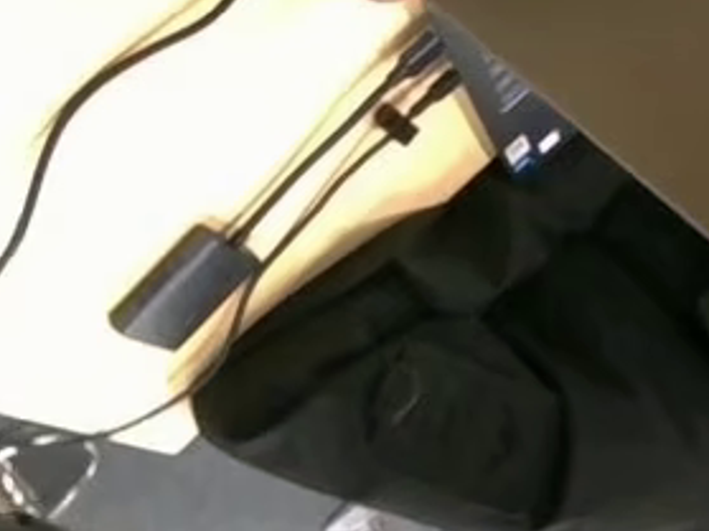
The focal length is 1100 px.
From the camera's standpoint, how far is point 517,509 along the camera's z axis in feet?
2.141

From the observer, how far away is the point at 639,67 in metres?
0.420

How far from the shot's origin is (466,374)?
663 millimetres

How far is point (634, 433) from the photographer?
0.657 m

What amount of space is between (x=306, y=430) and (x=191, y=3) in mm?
271

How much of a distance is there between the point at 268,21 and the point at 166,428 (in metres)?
0.271

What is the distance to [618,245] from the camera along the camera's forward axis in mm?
739

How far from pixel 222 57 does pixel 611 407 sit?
32.2 cm

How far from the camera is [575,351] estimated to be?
691mm

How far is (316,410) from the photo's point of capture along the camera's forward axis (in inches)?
25.35

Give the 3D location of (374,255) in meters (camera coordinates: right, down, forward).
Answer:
(0.015, -0.005, 0.682)

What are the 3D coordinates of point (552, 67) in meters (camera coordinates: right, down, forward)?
(0.080, -0.079, 0.442)

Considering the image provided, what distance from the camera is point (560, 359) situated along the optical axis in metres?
0.691

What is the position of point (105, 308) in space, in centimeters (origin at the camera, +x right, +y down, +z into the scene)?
(-11.3, 2.2, 55.7)

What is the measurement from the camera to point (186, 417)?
2.218 ft
